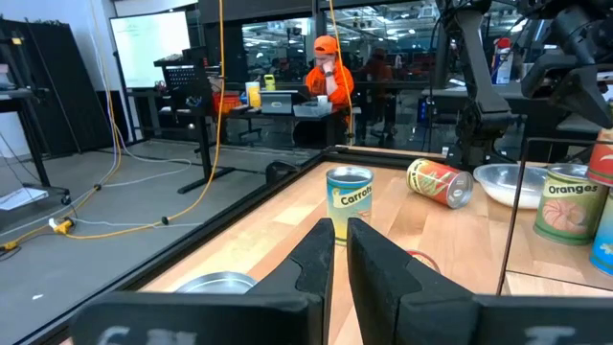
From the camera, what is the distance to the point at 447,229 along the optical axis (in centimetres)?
48.3

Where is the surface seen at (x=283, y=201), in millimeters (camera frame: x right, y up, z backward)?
(-49, -51, -598)

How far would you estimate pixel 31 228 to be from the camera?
2.293m

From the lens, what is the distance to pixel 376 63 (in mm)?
3371

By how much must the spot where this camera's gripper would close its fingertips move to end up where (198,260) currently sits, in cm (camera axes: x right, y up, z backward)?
(-16.0, -9.6, -31.0)

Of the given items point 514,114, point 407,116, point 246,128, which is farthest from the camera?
point 246,128

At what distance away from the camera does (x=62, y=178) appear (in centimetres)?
327.3

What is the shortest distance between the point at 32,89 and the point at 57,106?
0.463m

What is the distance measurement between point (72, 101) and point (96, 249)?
2816mm

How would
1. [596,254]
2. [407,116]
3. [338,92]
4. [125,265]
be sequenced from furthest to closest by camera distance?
1. [407,116]
2. [338,92]
3. [125,265]
4. [596,254]

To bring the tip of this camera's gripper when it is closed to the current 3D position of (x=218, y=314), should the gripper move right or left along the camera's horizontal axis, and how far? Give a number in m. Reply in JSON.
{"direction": "left", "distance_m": 0.021}

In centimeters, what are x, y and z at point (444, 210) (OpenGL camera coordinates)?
(23.9, -6.2, -54.5)

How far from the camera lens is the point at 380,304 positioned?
69 mm

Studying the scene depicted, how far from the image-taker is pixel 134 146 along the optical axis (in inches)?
176.40

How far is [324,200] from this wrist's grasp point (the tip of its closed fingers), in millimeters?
490

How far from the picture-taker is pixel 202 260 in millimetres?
419

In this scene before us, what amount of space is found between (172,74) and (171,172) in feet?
4.615

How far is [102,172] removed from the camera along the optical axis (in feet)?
11.354

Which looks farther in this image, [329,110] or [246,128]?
[246,128]

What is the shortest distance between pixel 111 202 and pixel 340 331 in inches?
117.58

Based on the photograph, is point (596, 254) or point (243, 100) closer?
point (596, 254)

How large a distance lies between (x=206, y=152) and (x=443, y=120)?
2400mm

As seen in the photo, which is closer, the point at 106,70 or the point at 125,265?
the point at 125,265

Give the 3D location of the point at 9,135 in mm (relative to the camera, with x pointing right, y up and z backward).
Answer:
(-3226, 427, -3300)

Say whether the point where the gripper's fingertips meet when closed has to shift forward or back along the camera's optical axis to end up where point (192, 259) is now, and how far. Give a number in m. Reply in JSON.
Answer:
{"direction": "forward", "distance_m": 0.313}

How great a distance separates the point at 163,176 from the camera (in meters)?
3.293

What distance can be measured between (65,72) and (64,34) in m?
0.458
